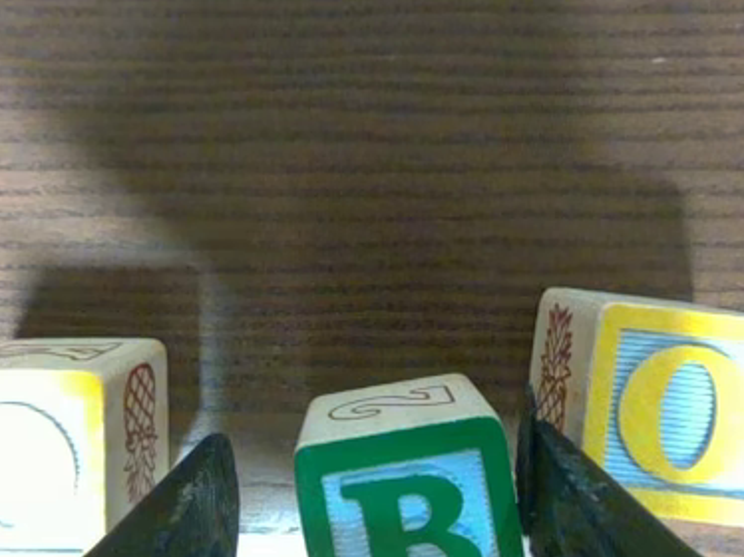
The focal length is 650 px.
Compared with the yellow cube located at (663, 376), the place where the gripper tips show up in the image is lower.
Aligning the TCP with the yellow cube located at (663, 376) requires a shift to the right.
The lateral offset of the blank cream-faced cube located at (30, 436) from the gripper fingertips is 47 millimetres left.
